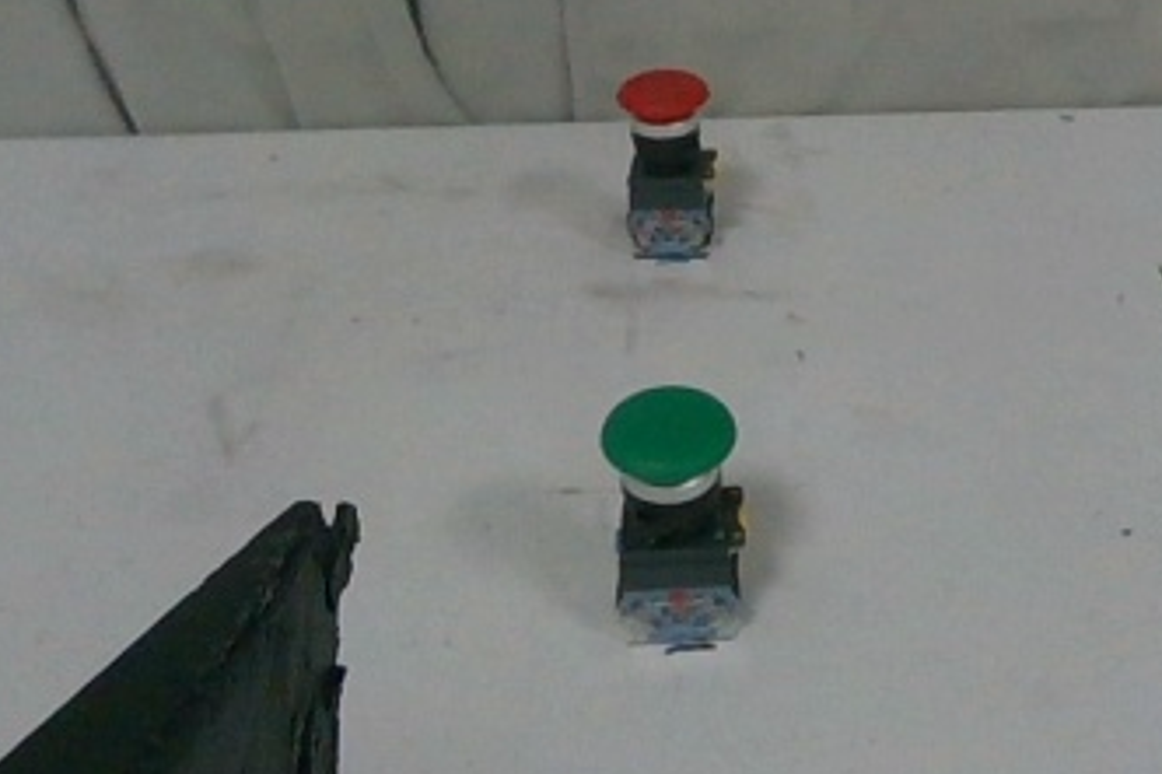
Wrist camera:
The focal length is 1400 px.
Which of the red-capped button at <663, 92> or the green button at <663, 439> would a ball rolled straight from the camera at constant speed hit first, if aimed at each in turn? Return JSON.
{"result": "the green button"}
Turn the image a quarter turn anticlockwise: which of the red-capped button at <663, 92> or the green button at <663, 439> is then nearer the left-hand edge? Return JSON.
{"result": "the red-capped button"}
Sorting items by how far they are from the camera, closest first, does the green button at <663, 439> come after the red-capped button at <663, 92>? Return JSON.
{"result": "no"}
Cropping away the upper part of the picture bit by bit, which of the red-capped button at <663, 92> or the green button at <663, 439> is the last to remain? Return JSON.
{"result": "the green button"}
